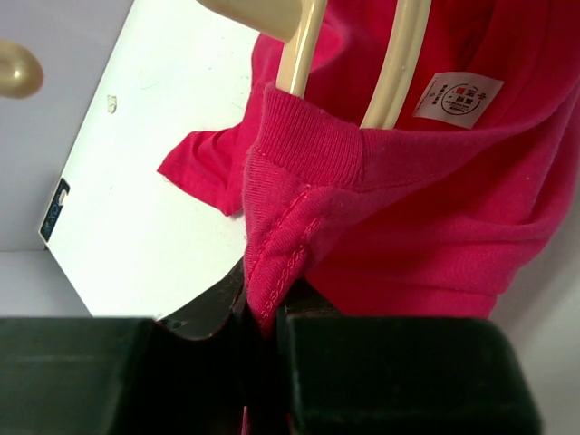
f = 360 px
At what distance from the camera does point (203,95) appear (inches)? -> about 16.5in
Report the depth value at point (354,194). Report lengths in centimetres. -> about 8.9cm
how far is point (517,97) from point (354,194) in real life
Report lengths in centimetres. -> about 10.0cm
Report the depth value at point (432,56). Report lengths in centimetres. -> about 16.7cm
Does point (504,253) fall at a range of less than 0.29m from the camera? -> yes
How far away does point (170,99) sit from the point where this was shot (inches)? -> about 17.7in
